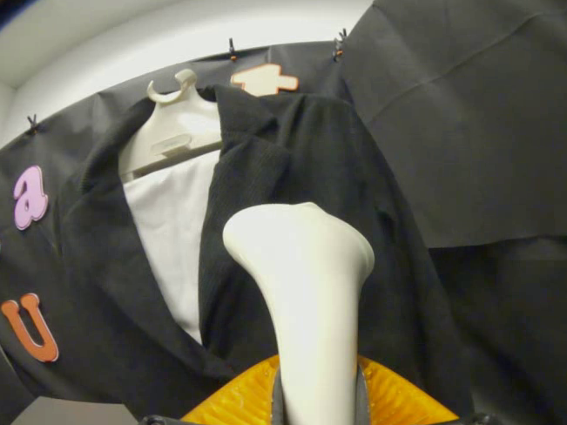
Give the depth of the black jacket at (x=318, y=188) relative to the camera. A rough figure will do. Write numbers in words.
twenty-two centimetres
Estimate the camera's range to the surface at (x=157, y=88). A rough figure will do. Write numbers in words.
seventy-one centimetres
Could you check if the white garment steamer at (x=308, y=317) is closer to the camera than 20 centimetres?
yep
